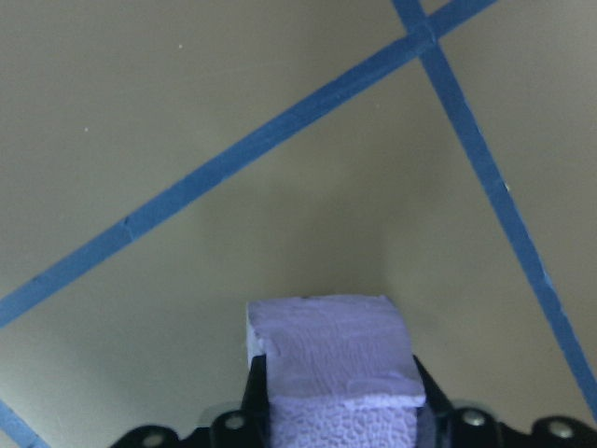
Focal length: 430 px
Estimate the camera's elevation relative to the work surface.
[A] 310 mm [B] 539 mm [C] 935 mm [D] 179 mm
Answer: D
